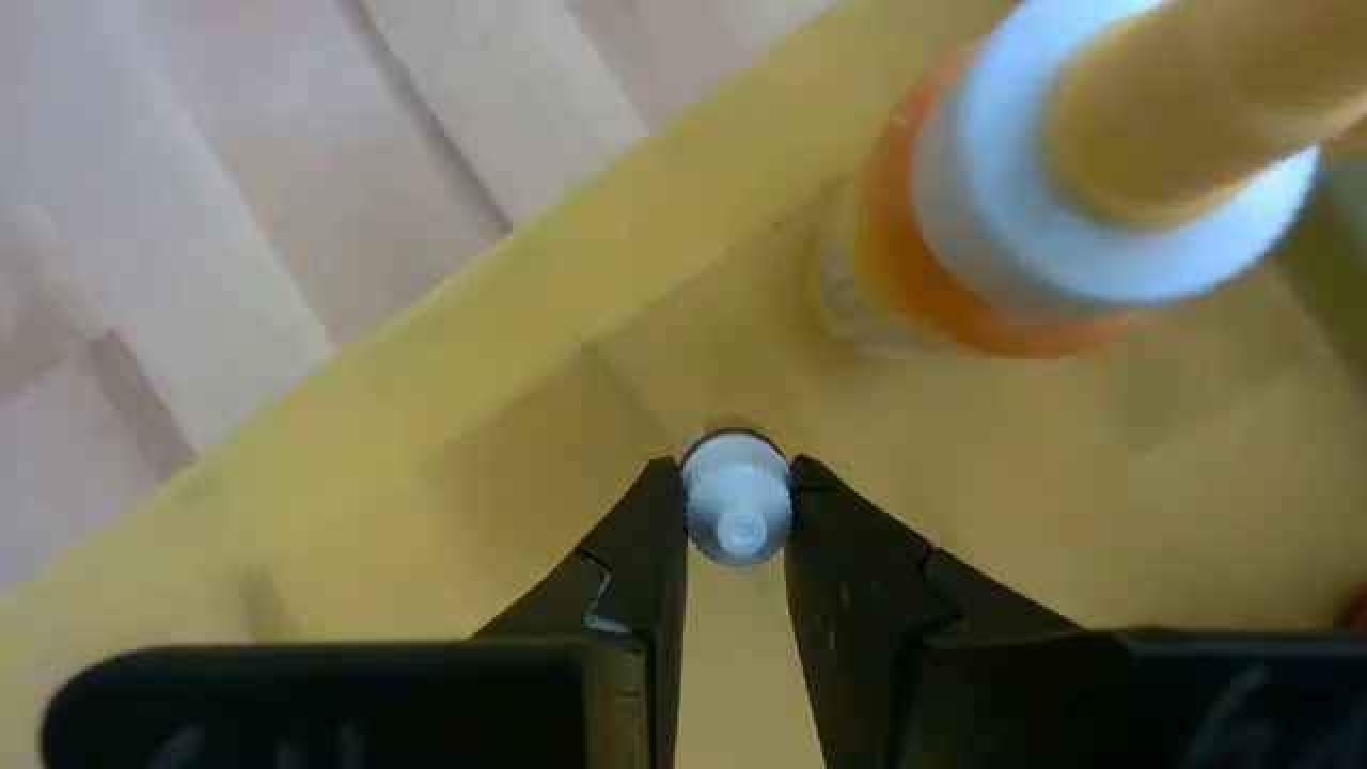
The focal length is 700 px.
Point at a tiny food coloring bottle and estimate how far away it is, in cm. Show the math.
Position in the image: (735, 498)
Endpoints: (734, 429), (742, 566)
Apparent span = √((742 − 734)² + (566 − 429)²) = 137 px
True span ≈ 2.0 cm
Depth = focal length × true span / apparent span = 700 × 2.0 / 137 = 10.2 cm
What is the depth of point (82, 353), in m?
0.168
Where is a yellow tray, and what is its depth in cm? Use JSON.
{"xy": [385, 532], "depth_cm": 16.2}
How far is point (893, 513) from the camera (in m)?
0.151
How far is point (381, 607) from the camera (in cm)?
16.3
